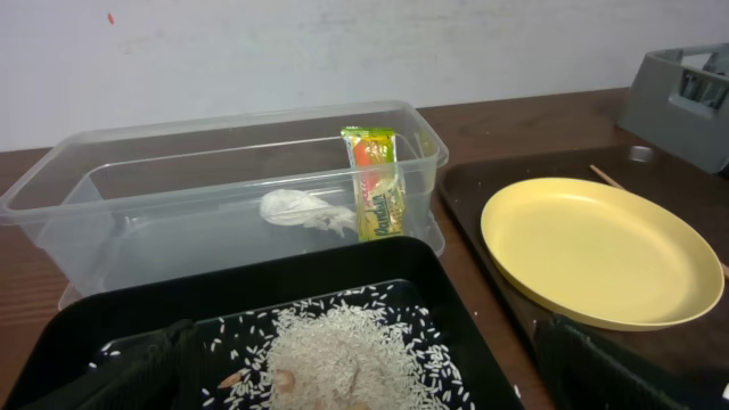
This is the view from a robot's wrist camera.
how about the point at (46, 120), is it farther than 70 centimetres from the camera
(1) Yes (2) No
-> 2
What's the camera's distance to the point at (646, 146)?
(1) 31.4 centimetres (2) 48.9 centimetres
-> 2
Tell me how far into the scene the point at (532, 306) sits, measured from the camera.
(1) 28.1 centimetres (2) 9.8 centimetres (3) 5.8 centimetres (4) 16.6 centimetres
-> 1
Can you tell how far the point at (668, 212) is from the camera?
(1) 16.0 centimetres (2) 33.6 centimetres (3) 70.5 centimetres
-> 2
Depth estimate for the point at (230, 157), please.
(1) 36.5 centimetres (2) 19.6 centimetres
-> 1
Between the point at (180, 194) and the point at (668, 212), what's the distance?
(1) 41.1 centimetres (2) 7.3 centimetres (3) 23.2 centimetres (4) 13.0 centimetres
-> 1
